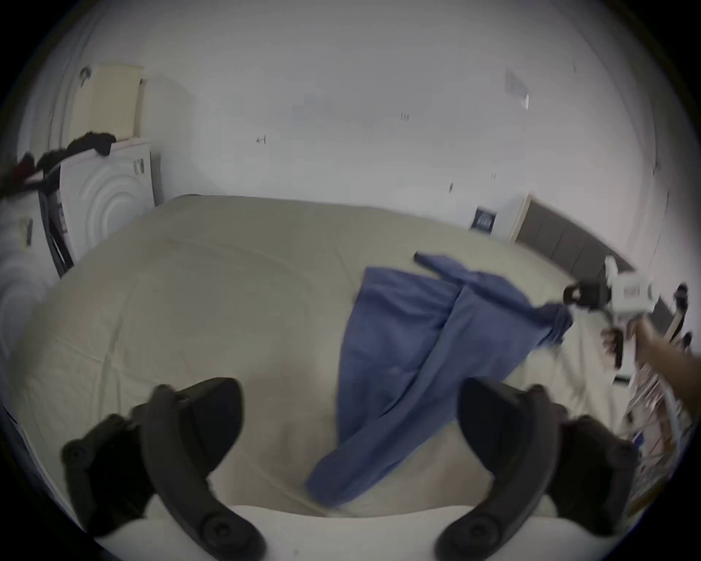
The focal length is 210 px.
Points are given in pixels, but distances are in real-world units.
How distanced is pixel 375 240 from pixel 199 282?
477 mm

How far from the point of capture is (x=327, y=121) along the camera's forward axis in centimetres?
74.2

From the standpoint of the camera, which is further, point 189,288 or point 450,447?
point 189,288

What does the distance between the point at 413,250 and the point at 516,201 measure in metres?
1.067

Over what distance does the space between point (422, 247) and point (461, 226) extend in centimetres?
64.5

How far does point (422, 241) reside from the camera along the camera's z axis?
703mm

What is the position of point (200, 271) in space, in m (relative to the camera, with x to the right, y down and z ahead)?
(-0.275, -0.018, 0.319)

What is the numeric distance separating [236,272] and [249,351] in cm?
17.6

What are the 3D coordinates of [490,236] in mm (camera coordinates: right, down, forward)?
(881, -284, 1105)

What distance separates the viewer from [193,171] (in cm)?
75.7

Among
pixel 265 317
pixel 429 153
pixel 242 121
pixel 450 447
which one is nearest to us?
pixel 450 447

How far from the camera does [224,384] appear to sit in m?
0.070

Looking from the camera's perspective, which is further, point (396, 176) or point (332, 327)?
point (396, 176)

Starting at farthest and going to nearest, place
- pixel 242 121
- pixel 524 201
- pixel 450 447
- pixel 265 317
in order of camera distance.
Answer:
pixel 524 201 → pixel 242 121 → pixel 265 317 → pixel 450 447

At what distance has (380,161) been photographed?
866 mm

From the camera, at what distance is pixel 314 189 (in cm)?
91.0

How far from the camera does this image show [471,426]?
65 mm

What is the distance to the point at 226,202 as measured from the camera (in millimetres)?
665

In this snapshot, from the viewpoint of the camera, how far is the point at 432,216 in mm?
1044

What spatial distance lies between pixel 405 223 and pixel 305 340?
74.7 centimetres

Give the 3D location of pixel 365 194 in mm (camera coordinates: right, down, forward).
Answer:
(71, -420, 951)

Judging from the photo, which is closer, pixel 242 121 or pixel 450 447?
pixel 450 447

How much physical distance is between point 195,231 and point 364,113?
0.833 metres
